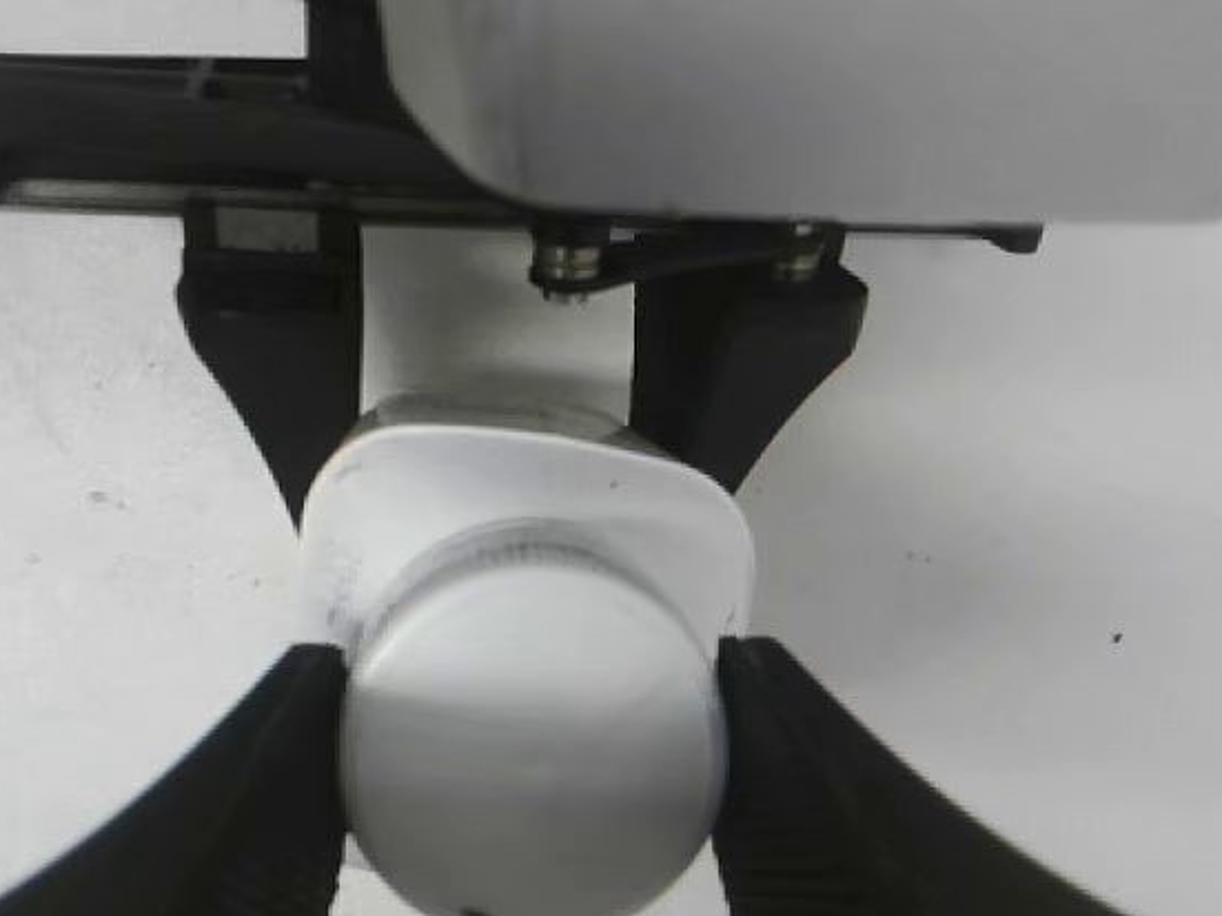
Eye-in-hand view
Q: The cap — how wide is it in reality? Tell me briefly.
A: 0.037 metres or so.
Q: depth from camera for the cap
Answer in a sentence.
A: Its depth is about 0.099 metres.
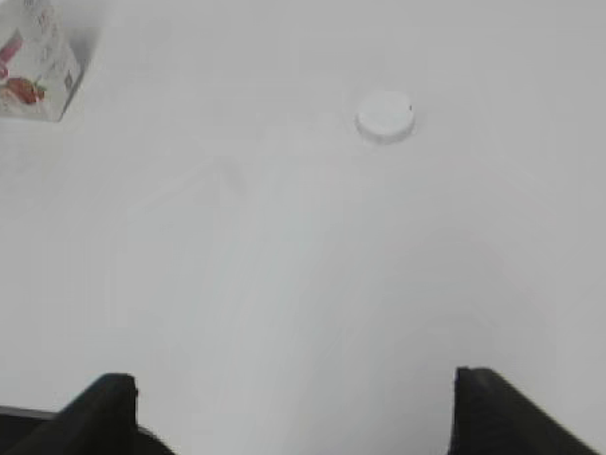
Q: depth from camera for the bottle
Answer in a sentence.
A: Its depth is about 0.409 metres.
